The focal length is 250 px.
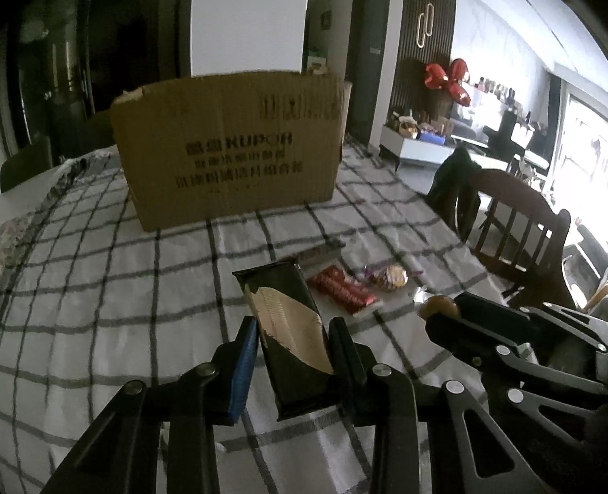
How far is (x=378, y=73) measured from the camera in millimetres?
2178

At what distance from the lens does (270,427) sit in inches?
4.73

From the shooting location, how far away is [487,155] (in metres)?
2.29

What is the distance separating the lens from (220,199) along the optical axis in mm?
251

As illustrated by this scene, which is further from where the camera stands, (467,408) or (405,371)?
(405,371)

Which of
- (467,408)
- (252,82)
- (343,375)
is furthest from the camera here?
(252,82)

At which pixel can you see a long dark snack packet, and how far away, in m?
(292, 334), 0.113 m

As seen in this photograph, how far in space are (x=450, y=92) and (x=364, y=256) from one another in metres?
2.55

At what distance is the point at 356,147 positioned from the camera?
0.48m

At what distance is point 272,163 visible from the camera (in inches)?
9.58

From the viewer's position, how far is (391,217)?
29.5 centimetres

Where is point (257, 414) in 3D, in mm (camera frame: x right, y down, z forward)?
(-28, 102, 125)

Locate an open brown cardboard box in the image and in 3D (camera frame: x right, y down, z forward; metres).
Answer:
(232, 152), at (-0.067, -0.091, 0.218)

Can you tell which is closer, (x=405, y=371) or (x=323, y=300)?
(x=405, y=371)

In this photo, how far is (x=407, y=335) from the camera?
0.18 m

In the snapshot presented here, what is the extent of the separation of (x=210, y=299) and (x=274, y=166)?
0.14 meters

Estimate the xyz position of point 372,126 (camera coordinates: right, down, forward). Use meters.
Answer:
(0.767, -1.341, 2.470)

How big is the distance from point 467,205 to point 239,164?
0.43 metres

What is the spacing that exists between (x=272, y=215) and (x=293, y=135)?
0.09 meters
